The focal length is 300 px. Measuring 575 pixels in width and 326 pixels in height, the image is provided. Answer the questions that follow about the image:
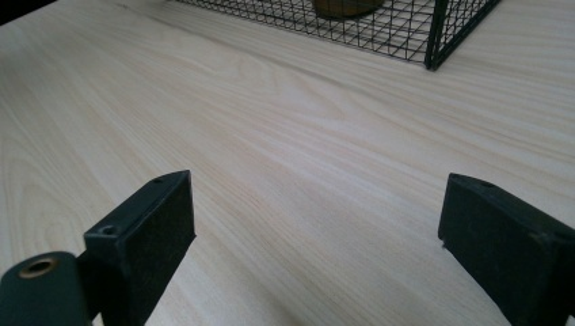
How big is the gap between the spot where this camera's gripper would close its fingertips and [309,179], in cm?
4.9

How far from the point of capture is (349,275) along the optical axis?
0.412 ft

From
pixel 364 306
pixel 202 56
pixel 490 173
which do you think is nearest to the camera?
pixel 364 306

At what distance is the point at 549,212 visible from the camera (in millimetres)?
125

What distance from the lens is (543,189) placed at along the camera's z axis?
0.433ft

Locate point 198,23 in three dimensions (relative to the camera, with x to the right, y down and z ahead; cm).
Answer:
(-9.8, -15.4, 32.6)

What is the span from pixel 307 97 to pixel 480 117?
0.348 ft

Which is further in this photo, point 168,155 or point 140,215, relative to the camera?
point 168,155

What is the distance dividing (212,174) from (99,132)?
11.8 centimetres

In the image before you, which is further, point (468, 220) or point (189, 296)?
point (189, 296)

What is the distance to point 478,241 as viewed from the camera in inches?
2.81

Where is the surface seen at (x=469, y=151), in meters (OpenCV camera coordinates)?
(0.095, -0.006, 0.153)

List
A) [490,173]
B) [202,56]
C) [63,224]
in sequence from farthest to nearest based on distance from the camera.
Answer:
[202,56] > [63,224] > [490,173]

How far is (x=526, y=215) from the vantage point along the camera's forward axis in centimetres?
6.1

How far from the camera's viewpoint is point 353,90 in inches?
7.95

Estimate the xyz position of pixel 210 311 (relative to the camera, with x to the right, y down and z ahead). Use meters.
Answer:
(-0.033, 0.064, 0.127)

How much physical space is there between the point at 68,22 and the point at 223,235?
460 mm

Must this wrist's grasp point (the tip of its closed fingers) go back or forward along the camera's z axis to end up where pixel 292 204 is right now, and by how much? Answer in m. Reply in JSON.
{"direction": "forward", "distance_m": 0.041}

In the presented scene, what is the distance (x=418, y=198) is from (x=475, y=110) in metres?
0.071

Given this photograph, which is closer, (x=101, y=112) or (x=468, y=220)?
(x=468, y=220)

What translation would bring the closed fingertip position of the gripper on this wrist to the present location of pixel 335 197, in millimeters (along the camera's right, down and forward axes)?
(16, 11, 39)

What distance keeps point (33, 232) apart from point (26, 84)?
0.730ft

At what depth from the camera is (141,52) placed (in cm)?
30.7

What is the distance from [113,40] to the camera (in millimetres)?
344

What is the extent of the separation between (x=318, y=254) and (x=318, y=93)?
117mm

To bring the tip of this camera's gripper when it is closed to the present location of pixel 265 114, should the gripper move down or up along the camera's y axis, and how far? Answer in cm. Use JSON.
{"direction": "up", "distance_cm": 4.0}

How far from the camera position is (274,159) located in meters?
0.176
